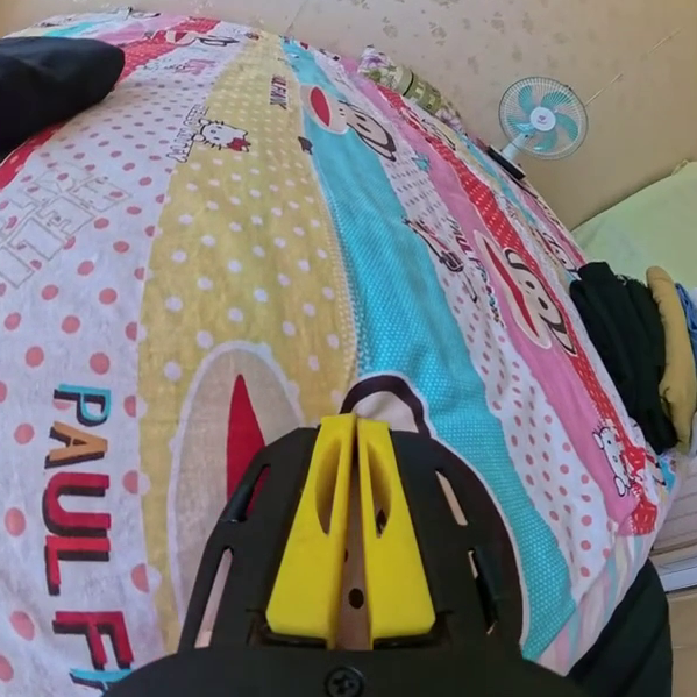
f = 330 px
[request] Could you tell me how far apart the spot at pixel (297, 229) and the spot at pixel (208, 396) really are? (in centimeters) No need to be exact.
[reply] approx 14cm
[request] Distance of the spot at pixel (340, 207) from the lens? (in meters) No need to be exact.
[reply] That's 0.28m.
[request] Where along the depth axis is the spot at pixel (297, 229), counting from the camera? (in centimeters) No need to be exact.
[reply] That's 23cm.
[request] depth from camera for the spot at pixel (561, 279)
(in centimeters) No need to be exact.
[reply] 68cm, roughly.
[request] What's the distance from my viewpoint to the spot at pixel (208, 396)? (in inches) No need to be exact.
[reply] It's about 5in away.
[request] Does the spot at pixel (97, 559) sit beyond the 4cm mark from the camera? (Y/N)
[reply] Y
